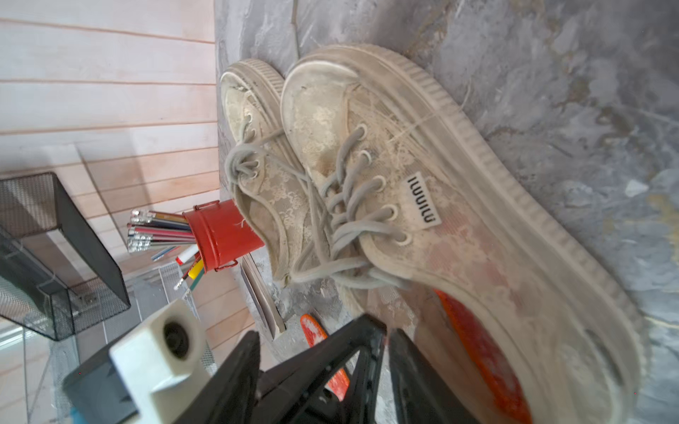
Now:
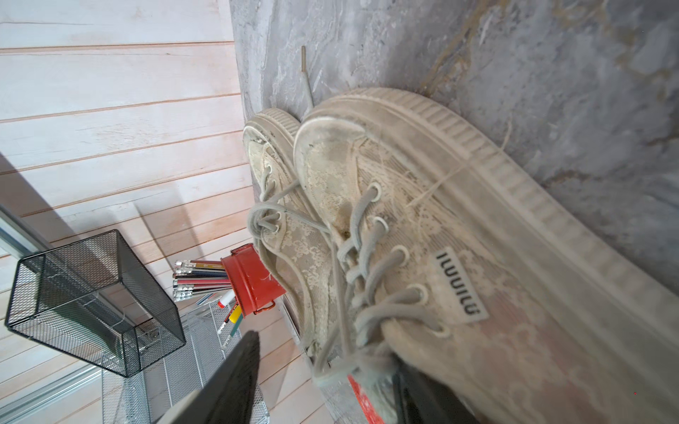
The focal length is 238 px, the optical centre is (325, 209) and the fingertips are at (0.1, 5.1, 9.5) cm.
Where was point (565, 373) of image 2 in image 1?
[486, 254]
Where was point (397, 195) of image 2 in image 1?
[381, 133]
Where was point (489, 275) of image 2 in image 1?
[445, 193]
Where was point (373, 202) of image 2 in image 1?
[359, 141]
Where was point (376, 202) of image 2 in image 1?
[362, 141]
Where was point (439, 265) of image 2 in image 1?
[408, 187]
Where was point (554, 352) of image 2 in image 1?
[482, 242]
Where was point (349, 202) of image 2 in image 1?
[333, 143]
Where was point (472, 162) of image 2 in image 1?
[440, 112]
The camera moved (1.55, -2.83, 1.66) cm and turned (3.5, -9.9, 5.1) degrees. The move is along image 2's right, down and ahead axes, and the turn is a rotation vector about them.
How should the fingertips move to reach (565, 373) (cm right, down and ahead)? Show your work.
Match in image 1: (486, 254)
Lens distortion: small
With the camera's turn undone = (486, 254) rotated by (-3.5, 9.9, -5.1) degrees = (562, 258)
Disparity in y = 258 - 373 = -115 px
Pixels from centre = 258 - 209 = 49 px
Depth = (focal length · move down - pixels from centre · move ahead) / disparity = (238 · (-2.83) - 49 · 1.66) / (-115) = (-673.54 - 81.34) / (-115) = -754.88 / (-115) = 6.6 cm
Right of the camera ≈ 6.7 cm
Down from the camera ≈ 4.3 cm
Offset = (right, down, depth) - fingertips = (6.7, 4.3, 6.6) - (0.1, 5.1, 9.5) = (6.6, -0.8, -2.9) cm
Between the fingers? no
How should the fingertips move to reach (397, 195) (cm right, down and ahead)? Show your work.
Match in image 1: (381, 133)
Lens distortion: small
With the camera's turn undone = (381, 133) rotated by (-3.5, 9.9, -5.1) degrees = (418, 138)
Disparity in y = 138 - 195 = -57 px
Pixels from centre = 138 - 209 = -71 px
Depth = (focal length · move down - pixels from centre · move ahead) / disparity = (238 · (-2.83) - (-71) · 1.66) / (-57) = (-673.54 - (-117.86)) / (-57) = -555.68 / (-57) = 9.7 cm
Right of the camera = (x - centre x) · depth / focal length = (397 - 325) · 9.7 / 238 = 2.9 cm
Down from the camera = (y - centre y) · depth / focal length = (195 - 209) · 9.7 / 238 = -0.6 cm
Offset = (right, down, depth) - fingertips = (2.9, -0.6, 9.7) - (0.1, 5.1, 9.5) = (2.8, -5.7, 0.2) cm
Between the fingers? no
